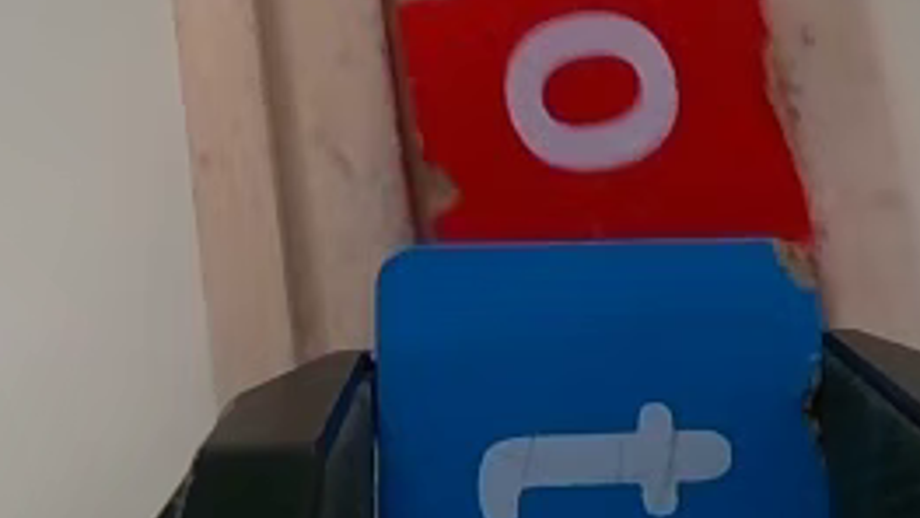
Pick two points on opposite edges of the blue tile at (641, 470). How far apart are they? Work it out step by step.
True size ~ 3.0 cm
Endpoints: (384, 479), (821, 464)
Size in the image = sqrt((821 - 384)**2 + (479 - 464)**2) = 437 px
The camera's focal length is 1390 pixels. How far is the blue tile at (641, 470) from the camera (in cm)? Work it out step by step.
Distance from the camera = focal length * true size / size in the image = 1390 * 3.0 / 437 = 9.5 cm
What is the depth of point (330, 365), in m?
0.095
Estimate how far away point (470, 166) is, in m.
0.110
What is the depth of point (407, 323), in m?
0.096
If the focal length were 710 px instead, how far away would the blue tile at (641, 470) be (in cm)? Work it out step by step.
Distance from the camera = focal length * true size / size in the image = 710 * 3.0 / 437 = 4.9 cm
